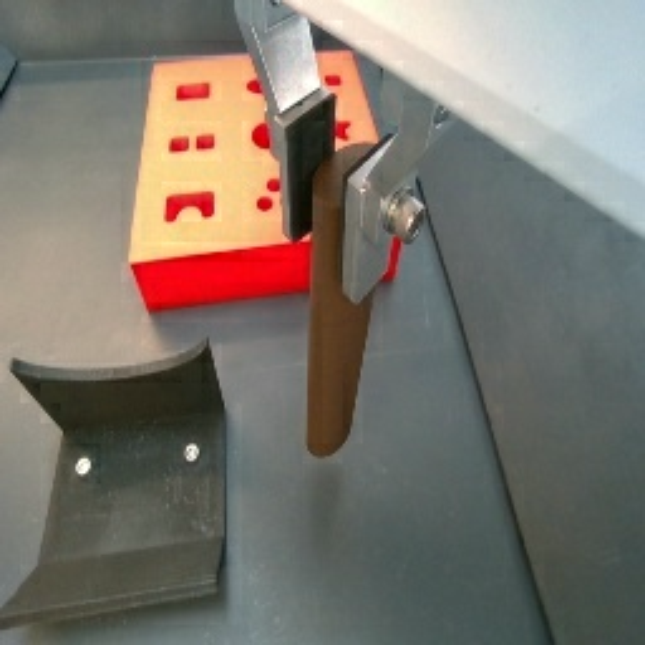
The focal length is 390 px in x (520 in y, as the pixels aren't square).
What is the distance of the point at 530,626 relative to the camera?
252 mm

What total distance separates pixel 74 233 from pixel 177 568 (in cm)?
28.1

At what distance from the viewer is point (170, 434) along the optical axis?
293 mm

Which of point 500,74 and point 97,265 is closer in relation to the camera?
point 500,74

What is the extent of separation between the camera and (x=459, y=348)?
0.34m

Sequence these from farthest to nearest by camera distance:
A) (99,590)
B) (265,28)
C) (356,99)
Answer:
(356,99)
(99,590)
(265,28)

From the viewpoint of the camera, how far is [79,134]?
45.6 centimetres

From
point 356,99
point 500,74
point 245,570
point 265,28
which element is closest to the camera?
point 500,74

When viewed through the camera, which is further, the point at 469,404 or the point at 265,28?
the point at 469,404

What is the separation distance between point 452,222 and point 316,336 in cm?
25.2

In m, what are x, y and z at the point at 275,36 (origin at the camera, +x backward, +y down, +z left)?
(-0.119, -0.066, 0.012)

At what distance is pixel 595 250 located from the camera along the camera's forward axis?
0.28m

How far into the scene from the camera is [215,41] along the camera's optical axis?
0.53 metres

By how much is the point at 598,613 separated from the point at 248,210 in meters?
0.32

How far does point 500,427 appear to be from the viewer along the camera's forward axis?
0.30m

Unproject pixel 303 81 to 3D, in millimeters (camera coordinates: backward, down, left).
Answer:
(-129, -60, 4)

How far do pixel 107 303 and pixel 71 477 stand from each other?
12.3 cm

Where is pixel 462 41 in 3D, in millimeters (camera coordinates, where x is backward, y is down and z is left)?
(-66, -36, -25)

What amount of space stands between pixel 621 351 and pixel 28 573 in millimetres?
401

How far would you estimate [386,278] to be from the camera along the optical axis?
0.37m

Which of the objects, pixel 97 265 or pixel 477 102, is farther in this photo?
pixel 97 265

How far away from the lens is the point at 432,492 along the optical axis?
0.29m

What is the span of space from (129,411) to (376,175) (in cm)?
23.8
